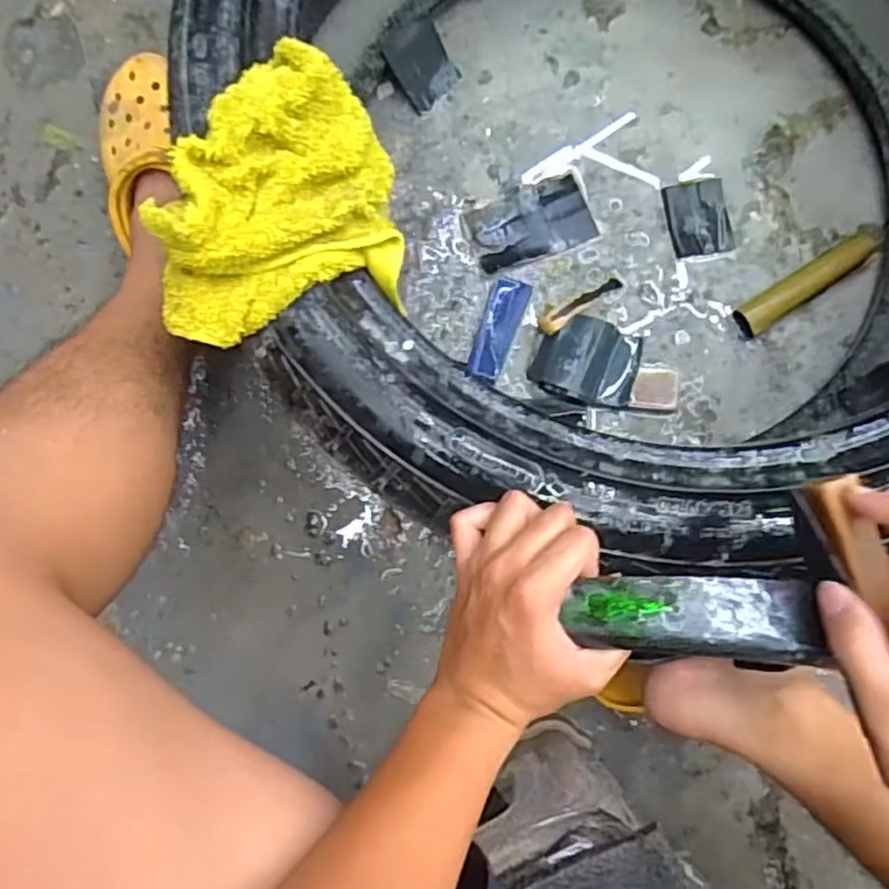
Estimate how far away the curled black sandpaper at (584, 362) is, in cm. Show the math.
Opposite edges: (538, 346), (636, 377)
Real size ~ 9.5 cm
Apparent size = sqrt((636 - 538)**2 + (377 - 346)**2) = 103 px
Focal length ~ 690 px
Depth = focal length * real size / apparent size = 690 * 9.5 / 103 = 63.6 cm
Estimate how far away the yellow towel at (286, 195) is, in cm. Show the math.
Opposite edges: (310, 45), (172, 335)
Real size ~ 18.8 cm
Apparent size = sqrt((310 - 172)**2 + (335 - 45)**2) = 321 px
Depth = focal length * real size / apparent size = 690 * 18.8 / 321 = 40.4 cm
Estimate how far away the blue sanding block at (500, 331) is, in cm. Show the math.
Opposite edges: (516, 280), (482, 380)
Real size ~ 9.9 cm
Apparent size = sqrt((516 - 482)**2 + (380 - 280)**2) = 106 px
Depth = focal length * real size / apparent size = 690 * 9.9 / 106 = 64.4 cm
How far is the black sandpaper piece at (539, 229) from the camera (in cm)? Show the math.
Opposite edges: (471, 240), (586, 198)
Real size ~ 11.7 cm
Apparent size = sqrt((586 - 471)**2 + (240 - 198)**2) = 122 px
Depth = focal length * real size / apparent size = 690 * 11.7 / 122 = 66.2 cm
